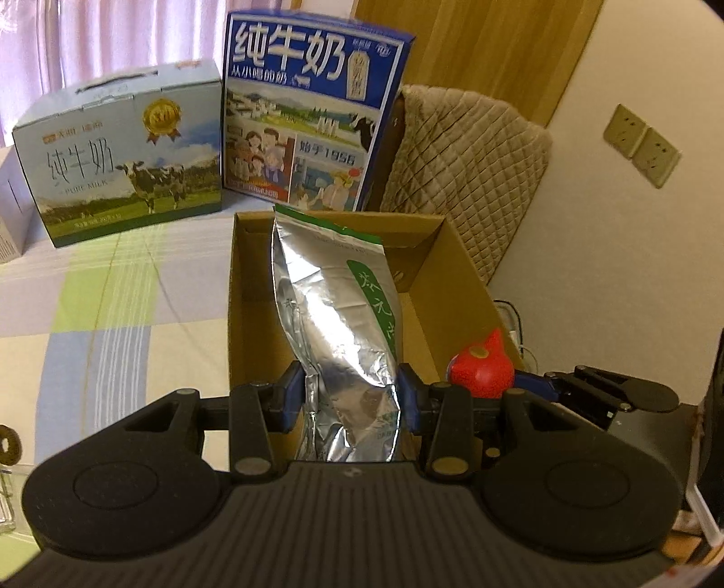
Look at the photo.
### Is the surface at x=588, y=180 farther from the camera than the surface at x=195, y=373?
(A) No
(B) Yes
(B)

### I need the depth offset of the surface at x=457, y=208 relative to the surface at x=281, y=146, please.
(A) 338 mm
(B) 238 mm
(B)

### Quick one: depth of the surface at x=514, y=425?
(A) 72 mm
(B) 45 mm
(A)

### The surface at x=611, y=119 is how far from the camera?
(A) 459 mm
(B) 228 mm
(A)

